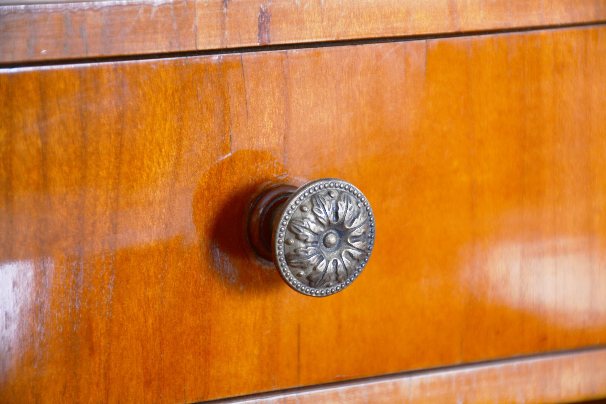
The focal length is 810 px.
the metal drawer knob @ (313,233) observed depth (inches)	8.0
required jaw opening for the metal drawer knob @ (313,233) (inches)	1.2
